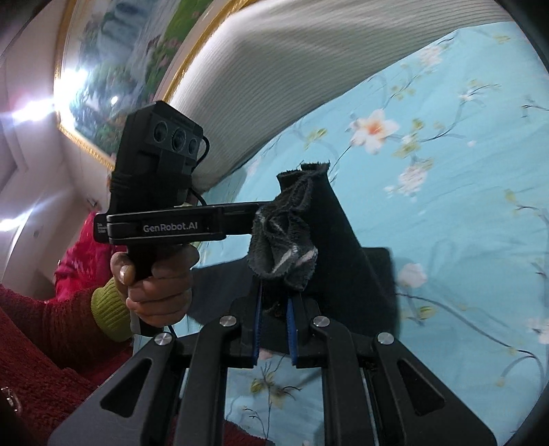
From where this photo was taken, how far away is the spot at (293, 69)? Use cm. 40.3 cm
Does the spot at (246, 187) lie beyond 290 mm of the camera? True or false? true
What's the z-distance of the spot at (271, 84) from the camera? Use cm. 45.0 cm
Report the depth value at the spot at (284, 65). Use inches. 15.7 in
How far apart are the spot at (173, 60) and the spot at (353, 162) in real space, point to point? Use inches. 32.4 in
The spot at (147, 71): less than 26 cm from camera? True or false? false
